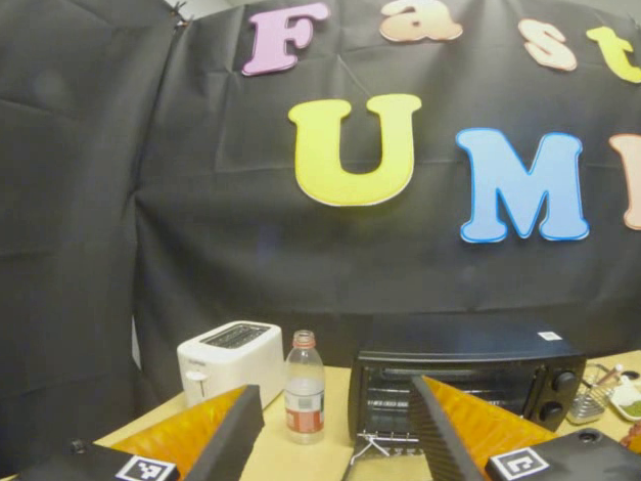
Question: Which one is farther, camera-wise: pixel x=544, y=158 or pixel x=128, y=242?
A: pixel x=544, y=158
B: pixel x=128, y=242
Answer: B

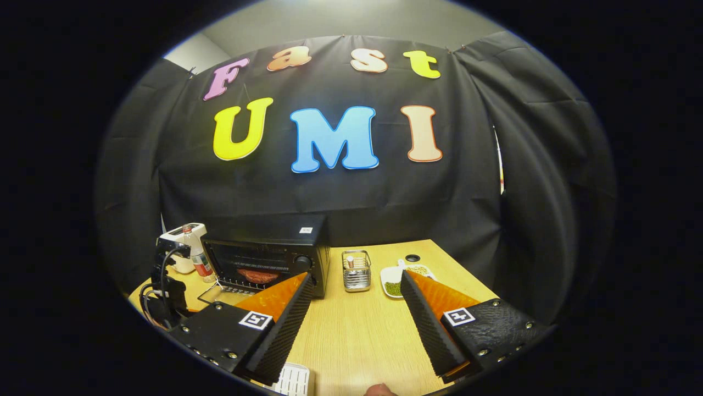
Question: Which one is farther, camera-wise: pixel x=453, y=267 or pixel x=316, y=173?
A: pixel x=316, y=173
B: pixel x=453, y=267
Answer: A

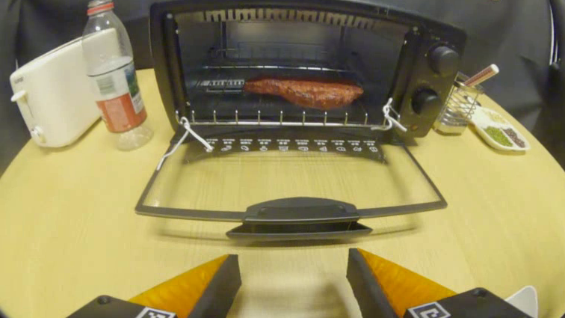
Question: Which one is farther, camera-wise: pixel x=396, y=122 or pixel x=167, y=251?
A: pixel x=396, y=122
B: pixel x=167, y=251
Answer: A

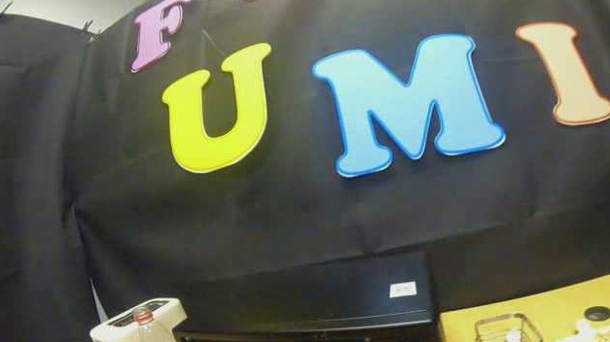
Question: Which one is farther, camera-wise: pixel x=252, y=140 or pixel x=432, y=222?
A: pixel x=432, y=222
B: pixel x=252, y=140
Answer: B

